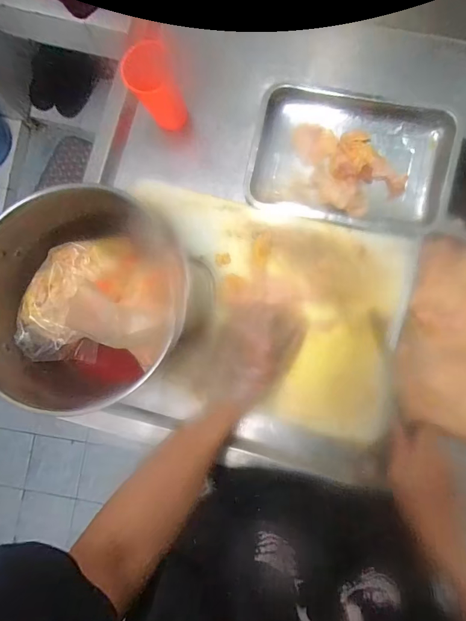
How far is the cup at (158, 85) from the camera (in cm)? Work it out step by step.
Edge pixels: (138, 41), (170, 132)
Actual size ≈ 14.2 cm
Size in pixels = sqrt((170 - 138)^2 + (132 - 41)^2) = 96 px
Focal length ≈ 380 px
Depth = focal length * actual size / size in pixels = 380 * 14.2 / 96 = 56.2 cm
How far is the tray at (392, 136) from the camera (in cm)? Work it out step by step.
Edge pixels: (253, 143), (452, 178)
Actual size ≈ 31.1 cm
Size in pixels = sqrt((452 - 253)^2 + (178 - 143)^2) = 202 px
Depth = focal length * actual size / size in pixels = 380 * 31.1 / 202 = 58.5 cm
